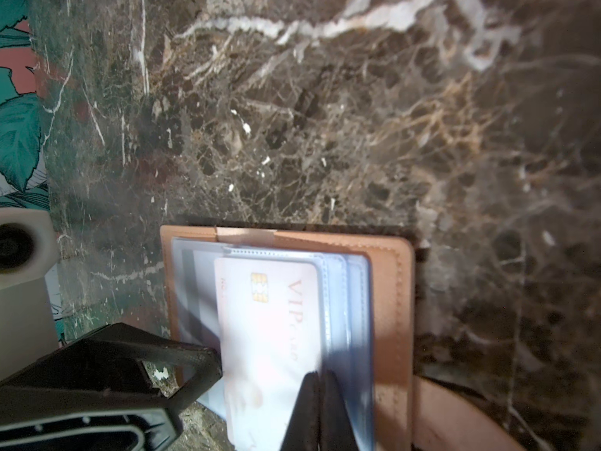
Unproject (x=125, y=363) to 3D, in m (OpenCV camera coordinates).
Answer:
(-0.099, 0.074, 0.153)

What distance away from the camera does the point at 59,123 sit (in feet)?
1.296

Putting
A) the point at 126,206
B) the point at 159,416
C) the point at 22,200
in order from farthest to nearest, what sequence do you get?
the point at 22,200 → the point at 126,206 → the point at 159,416

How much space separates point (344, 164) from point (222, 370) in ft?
0.357

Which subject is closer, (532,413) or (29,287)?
(532,413)

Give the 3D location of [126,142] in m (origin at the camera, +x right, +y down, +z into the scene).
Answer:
(-0.144, -0.064, 0.230)

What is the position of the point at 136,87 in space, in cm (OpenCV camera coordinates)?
(-12.1, -9.6, 20.7)

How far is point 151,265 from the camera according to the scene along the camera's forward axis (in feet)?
0.713

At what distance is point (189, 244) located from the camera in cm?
15.1

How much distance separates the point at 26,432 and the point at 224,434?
9.5 centimetres

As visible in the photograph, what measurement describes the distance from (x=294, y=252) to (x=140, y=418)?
0.278 feet

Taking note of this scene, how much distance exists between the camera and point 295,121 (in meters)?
0.106

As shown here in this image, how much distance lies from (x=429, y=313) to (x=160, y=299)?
0.201m

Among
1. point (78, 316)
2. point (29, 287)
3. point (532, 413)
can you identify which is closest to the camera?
point (532, 413)

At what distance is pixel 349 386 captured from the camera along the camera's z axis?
0.088m

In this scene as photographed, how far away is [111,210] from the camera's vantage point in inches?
10.81

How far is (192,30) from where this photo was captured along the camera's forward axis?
15.1cm

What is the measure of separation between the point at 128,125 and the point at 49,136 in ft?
1.159

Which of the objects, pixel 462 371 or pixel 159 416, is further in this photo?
pixel 159 416

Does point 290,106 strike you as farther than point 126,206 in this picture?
No

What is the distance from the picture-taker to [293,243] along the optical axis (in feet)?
0.348

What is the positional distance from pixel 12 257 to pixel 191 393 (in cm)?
10.4

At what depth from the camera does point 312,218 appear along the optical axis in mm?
103
